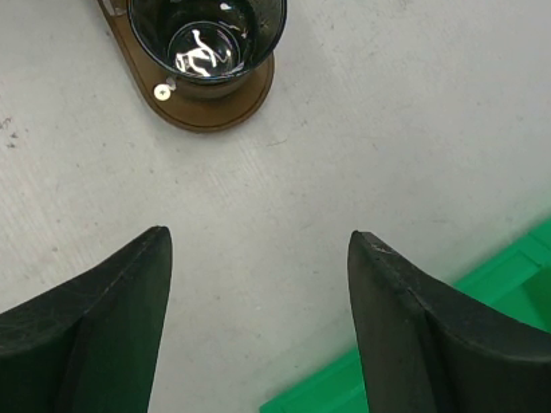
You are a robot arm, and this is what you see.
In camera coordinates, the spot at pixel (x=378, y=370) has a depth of 11.5 centimetres.
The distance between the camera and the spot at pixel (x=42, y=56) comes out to 38.0 centimetres.
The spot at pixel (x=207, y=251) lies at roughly 39.8 centimetres from the camera.
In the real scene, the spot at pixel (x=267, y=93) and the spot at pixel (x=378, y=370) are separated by 29.2 centimetres, point to point.
